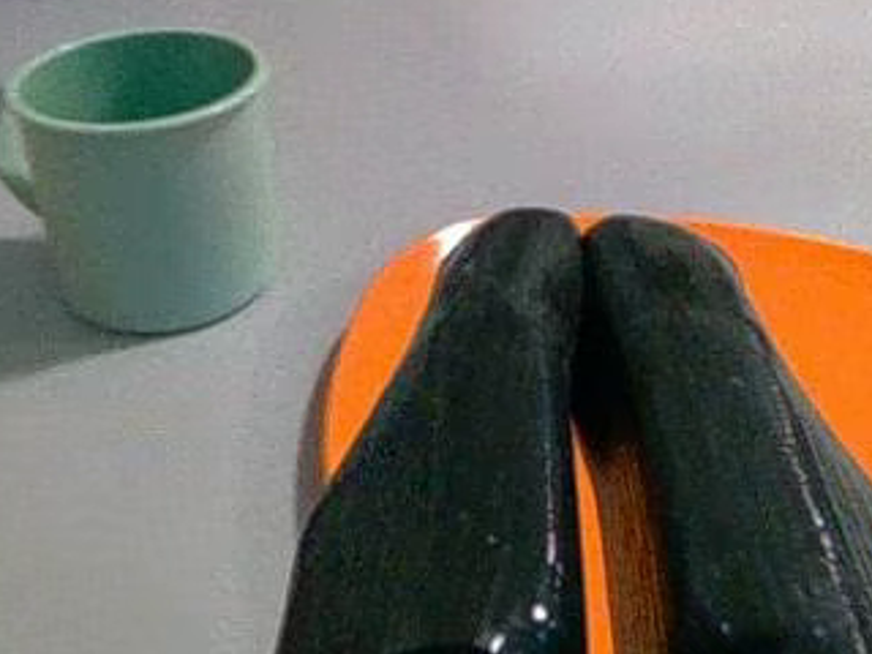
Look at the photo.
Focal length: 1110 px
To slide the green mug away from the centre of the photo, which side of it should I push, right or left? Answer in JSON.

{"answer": "right"}

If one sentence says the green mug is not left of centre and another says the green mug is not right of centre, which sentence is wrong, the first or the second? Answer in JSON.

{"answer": "the first"}

